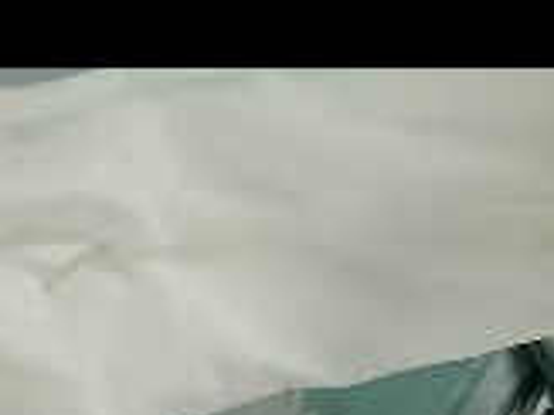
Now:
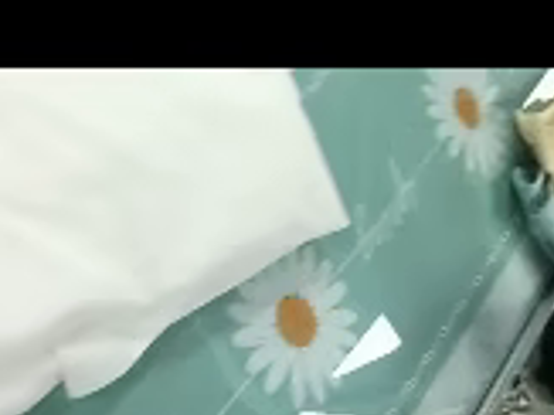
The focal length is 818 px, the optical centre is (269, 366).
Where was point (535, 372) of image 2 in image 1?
out of view
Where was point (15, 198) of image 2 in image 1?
out of view
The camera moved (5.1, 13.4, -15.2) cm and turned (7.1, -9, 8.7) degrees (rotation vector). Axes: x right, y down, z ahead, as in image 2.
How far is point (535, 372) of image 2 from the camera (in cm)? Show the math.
In image 1: out of view, so can't triangulate
Depth by eye ≈ 72.7 cm
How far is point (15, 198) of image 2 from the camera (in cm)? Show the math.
In image 1: out of view, so can't triangulate
Depth by eye ≈ 44.5 cm
